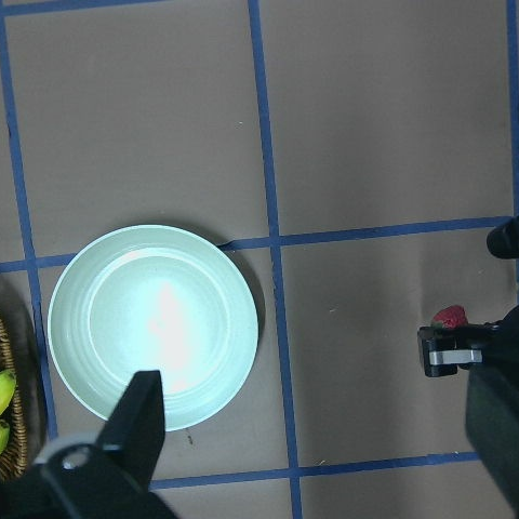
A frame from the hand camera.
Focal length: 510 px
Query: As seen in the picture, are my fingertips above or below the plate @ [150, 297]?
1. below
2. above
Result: 1. below
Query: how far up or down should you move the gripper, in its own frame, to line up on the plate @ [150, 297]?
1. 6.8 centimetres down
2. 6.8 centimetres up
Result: 1. 6.8 centimetres down
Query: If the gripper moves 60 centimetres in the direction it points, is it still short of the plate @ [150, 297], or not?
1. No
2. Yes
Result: 1. No
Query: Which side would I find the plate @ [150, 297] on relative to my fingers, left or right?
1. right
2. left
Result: 2. left
